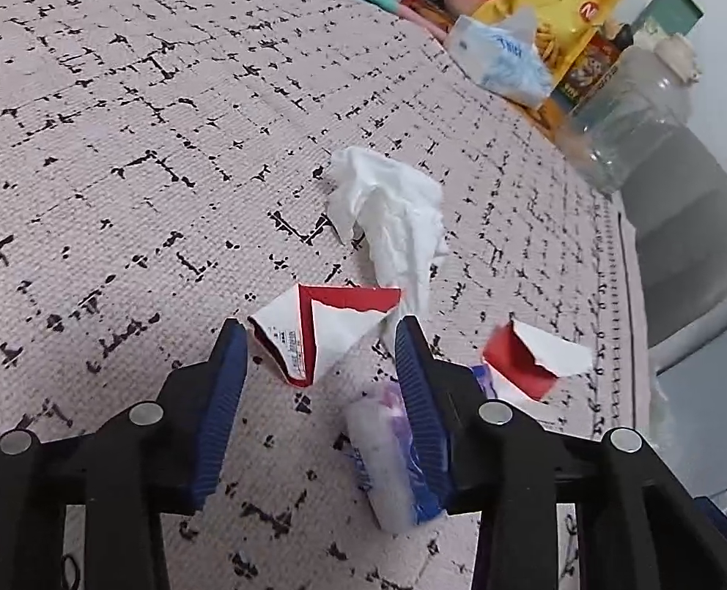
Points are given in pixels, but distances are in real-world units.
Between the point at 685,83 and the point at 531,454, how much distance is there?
0.550 metres

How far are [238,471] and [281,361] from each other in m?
0.045

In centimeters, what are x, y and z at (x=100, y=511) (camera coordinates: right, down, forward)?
(-3.8, 3.5, 5.4)

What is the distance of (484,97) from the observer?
1.491 ft

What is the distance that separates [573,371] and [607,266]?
0.751 feet

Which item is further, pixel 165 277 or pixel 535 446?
pixel 165 277

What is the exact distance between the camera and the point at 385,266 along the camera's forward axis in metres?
0.192

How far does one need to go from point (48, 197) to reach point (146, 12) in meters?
0.174

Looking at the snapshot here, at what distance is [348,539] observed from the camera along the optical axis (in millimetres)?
147

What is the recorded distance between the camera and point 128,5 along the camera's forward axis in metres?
0.226

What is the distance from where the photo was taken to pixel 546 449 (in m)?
0.072

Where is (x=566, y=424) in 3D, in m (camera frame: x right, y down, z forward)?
(0.121, 0.081, 0.244)

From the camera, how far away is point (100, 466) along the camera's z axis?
6.2 centimetres

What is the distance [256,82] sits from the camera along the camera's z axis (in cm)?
25.1

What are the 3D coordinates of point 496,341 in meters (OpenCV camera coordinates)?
(0.073, 0.027, 0.241)

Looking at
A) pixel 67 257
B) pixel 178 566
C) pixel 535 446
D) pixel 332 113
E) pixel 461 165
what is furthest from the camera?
pixel 461 165

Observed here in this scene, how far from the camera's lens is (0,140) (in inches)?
5.45

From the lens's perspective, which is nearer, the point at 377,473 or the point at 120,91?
the point at 377,473

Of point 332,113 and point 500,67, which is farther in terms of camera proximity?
point 500,67

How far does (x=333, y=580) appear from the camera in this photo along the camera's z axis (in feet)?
0.446

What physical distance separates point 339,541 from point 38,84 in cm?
24.2

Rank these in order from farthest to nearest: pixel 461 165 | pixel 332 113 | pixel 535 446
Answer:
pixel 461 165, pixel 332 113, pixel 535 446

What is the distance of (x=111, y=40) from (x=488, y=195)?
0.284 m
